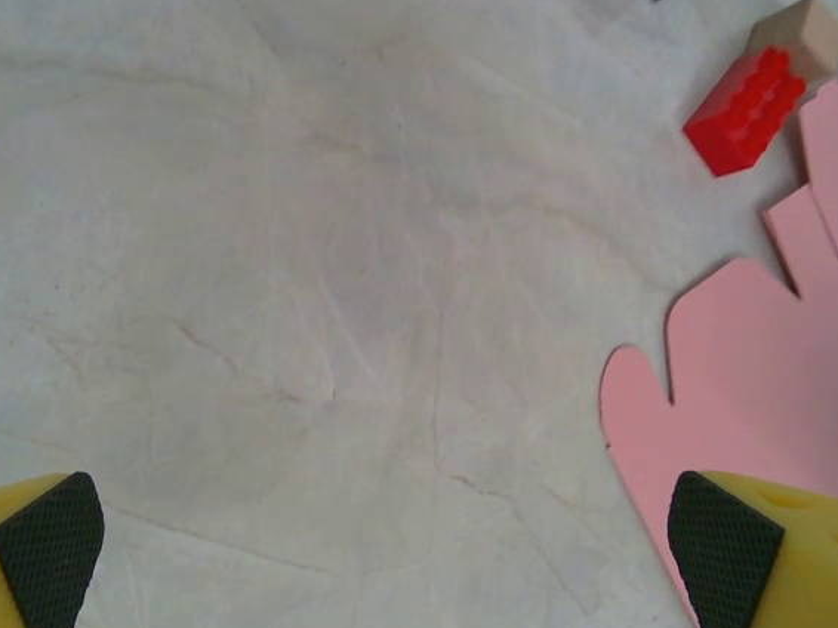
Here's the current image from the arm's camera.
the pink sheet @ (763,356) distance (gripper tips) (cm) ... 27.5
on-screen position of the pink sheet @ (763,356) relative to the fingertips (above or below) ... above
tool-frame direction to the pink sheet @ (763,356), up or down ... down
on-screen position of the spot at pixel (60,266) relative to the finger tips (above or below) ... above
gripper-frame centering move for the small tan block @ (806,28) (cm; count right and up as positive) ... [20.8, 6.1]
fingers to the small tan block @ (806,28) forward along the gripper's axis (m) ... 0.237
